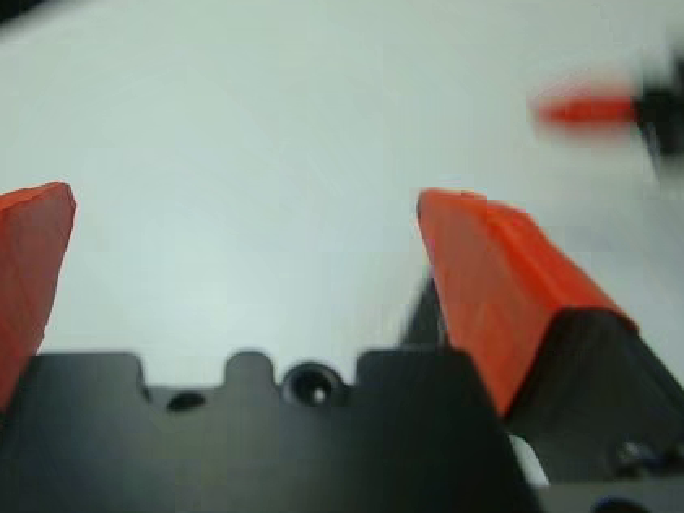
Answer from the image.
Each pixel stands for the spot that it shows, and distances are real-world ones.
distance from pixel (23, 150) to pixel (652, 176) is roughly 512 mm
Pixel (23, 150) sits 389 mm from the camera.
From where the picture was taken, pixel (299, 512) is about 46 mm away.
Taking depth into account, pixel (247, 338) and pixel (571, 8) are 555 mm apart.
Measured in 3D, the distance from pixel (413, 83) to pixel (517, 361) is 442 mm.
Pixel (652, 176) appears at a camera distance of 417 mm.
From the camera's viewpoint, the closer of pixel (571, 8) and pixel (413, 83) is pixel (413, 83).
